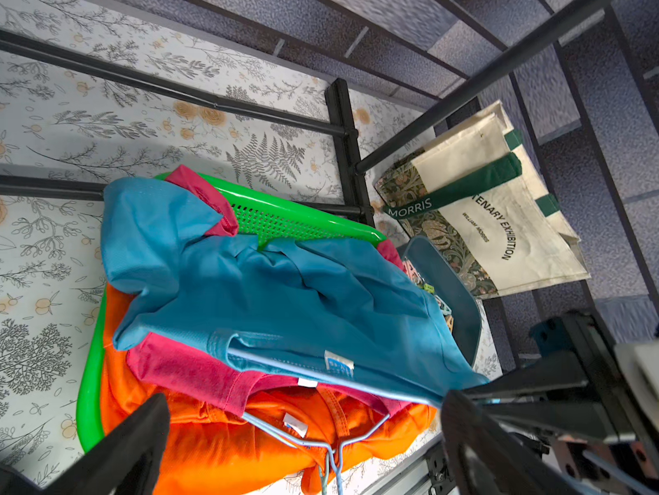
the green basket at [271, 217] left-right relation to gripper - Left
forward gripper travel left to the green basket at [271, 217] - 27.6 centimetres
